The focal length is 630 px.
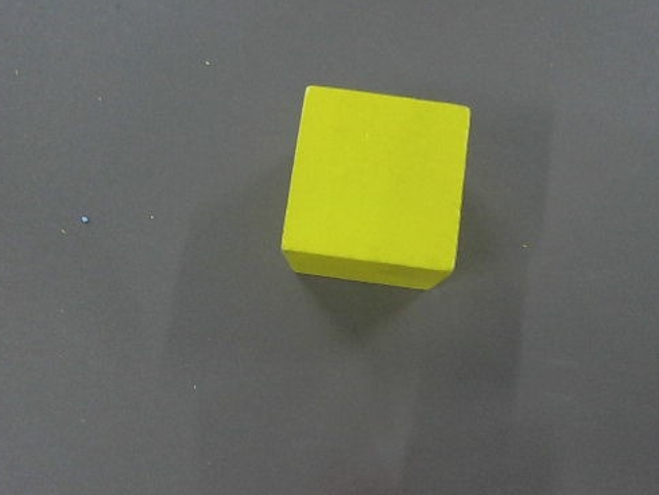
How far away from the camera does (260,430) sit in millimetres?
215

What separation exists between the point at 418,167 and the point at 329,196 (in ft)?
0.089

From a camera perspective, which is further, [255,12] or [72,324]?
[255,12]

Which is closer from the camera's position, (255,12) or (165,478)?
(165,478)

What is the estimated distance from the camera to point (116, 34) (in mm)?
240

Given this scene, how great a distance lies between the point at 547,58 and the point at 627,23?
0.119 feet

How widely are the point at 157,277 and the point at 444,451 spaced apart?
0.116 m

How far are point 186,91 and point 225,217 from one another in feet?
0.169

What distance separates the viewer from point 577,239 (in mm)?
226

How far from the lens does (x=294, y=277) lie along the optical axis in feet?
0.734

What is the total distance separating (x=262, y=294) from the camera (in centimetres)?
22.3

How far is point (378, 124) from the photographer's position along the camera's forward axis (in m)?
0.182

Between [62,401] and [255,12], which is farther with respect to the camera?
[255,12]

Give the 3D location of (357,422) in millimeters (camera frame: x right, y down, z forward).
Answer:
(10, 60, 215)

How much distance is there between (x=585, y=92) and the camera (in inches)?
9.28

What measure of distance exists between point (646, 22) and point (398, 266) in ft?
0.506

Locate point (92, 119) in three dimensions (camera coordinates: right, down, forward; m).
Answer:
(-0.088, -0.048, 0.234)

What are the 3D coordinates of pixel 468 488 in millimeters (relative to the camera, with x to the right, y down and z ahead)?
(47, 81, 211)

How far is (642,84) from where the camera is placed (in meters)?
0.236

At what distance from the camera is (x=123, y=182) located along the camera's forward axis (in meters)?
0.230

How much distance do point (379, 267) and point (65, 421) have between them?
0.395 feet
